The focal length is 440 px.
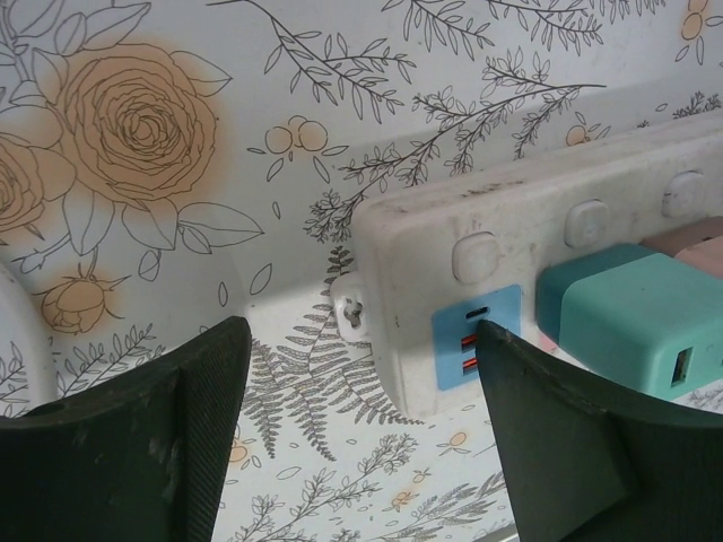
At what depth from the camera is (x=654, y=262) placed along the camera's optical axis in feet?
0.442

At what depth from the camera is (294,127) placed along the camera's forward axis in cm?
13.4

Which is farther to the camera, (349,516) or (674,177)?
(349,516)

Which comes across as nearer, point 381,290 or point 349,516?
point 381,290

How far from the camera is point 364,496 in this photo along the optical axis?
211 mm

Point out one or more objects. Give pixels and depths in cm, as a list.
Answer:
- blue socket [451, 328]: 14.4 cm

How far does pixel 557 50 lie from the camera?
0.151 m

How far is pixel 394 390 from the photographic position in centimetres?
15.1

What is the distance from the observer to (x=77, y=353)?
5.51 inches

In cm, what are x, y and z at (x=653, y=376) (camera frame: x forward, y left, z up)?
(11.4, -7.7, -2.7)

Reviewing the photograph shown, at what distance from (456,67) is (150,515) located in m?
0.146

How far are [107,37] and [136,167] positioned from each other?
3.3cm

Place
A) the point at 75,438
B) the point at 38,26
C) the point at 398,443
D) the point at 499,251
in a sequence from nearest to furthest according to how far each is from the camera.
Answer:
the point at 75,438 < the point at 38,26 < the point at 499,251 < the point at 398,443

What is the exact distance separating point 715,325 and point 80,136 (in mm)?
174

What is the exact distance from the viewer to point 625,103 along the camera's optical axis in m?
0.169

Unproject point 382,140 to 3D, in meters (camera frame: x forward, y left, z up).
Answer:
(0.144, -0.008, 0.043)

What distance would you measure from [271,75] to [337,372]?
110mm

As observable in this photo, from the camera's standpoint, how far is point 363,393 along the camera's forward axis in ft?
0.607
